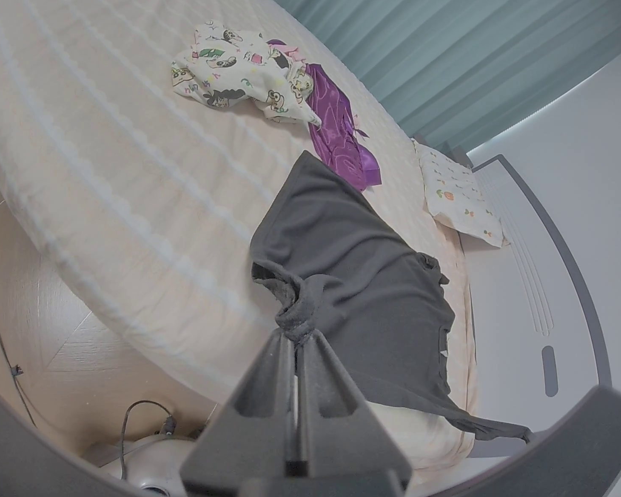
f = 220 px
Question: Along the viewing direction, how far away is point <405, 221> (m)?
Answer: 0.607m

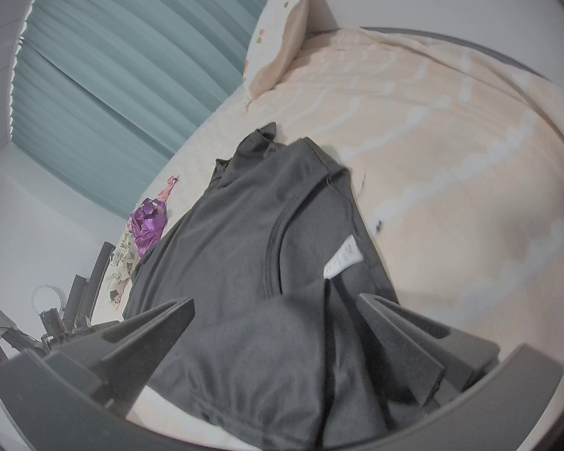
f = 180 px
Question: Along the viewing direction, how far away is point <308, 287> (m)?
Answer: 0.128m

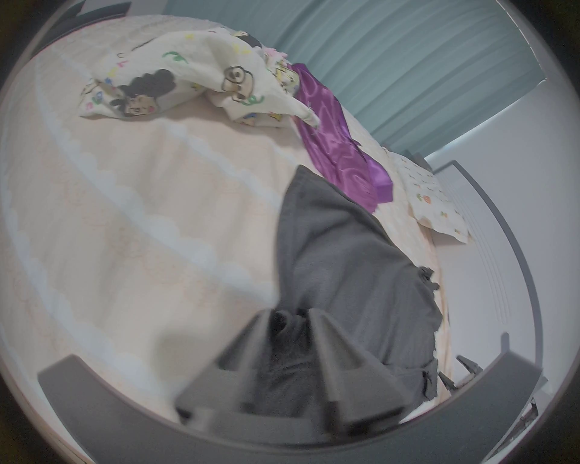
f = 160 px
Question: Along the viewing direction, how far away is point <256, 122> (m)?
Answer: 0.164m

